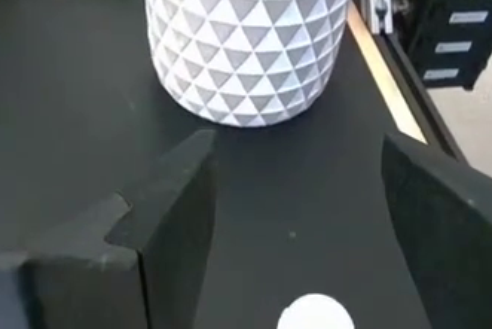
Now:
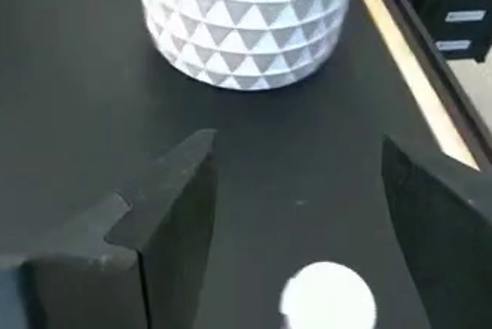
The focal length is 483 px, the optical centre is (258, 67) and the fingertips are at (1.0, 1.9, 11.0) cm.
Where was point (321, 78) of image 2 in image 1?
[314, 113]
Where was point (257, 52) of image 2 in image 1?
[255, 94]
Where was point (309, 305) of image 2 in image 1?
[305, 327]
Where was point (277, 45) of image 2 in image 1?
[273, 87]
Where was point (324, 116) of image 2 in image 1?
[317, 151]
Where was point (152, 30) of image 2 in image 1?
[158, 69]
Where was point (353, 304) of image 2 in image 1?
out of view
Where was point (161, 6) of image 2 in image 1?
[167, 51]
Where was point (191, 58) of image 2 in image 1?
[193, 98]
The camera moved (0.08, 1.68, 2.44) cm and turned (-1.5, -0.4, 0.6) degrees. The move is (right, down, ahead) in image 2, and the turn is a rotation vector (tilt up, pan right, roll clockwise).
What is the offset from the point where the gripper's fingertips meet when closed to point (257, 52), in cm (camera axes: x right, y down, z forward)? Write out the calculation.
Match in image 1: (255, 94)
Lens distortion: small
Without the rotation = (255, 94) rotated by (1.5, 0.4, -0.6) degrees = (259, 81)
Shift in y = 81 - 52 = 29 px
Pixels from centre = 81 - 67 = 14 px
Depth = (focal length · move down - pixels from centre · move ahead) / shift = (483 · 1.68 - 14 · 2.44) / 29 = (811.44 - 34.16) / 29 = 777.28 / 29 = 26.8 cm
Right of the camera = (x - centre x) · depth / focal length = (257 - 258) · 26.8 / 483 = -0.1 cm
Down from the camera = (y - centre y) · depth / focal length = (52 - 67) · 26.8 / 483 = -0.8 cm
Offset = (right, down, depth) - fingertips = (-0.1, -0.8, 26.8) - (1.0, 1.9, 11.0) = (-1.1, -2.7, 15.8) cm
Between the fingers? no
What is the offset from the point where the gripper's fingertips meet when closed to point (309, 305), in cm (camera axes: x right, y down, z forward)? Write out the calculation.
Match in image 1: (305, 327)
Lens distortion: too large to triangulate
Depth ≈ 15.0 cm
Right of the camera = (x - centre x) · depth / focal length = (309 - 258) · 15.0 / 483 = 1.6 cm
Down from the camera = (y - centre y) · depth / focal length = (305 - 67) · 15.0 / 483 = 7.4 cm
Offset = (right, down, depth) - fingertips = (1.6, 7.4, 15.0) - (1.0, 1.9, 11.0) = (0.6, 5.5, 4.0) cm
Between the fingers? no
